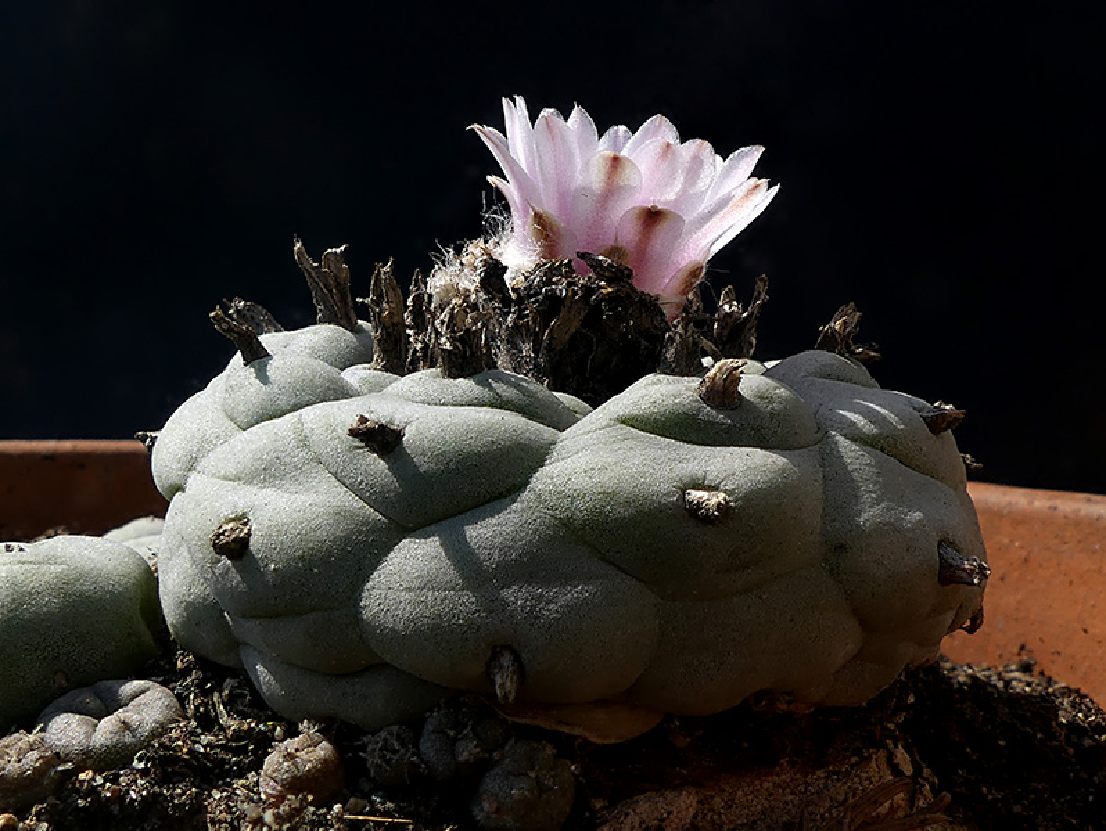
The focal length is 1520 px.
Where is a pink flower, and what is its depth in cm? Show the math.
Pixel: (620, 195)
Edges: (489, 176), (747, 223)
Size in the image = sqrt((747 - 489)**2 + (223 - 176)**2) = 262 px
Real size ~ 2.3 cm
Distance from the camera = focal length * real size / size in the image = 1520 * 2.3 / 262 = 13.3 cm
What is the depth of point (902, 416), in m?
0.126
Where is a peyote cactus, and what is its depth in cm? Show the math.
Pixel: (562, 493)
Edges: (160, 479), (963, 486)
Size in the image = sqrt((963 - 160)**2 + (486 - 479)**2) = 803 px
Real size ~ 6.2 cm
Distance from the camera = focal length * real size / size in the image = 1520 * 6.2 / 803 = 11.7 cm
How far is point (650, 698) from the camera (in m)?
0.116
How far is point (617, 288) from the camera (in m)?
0.128
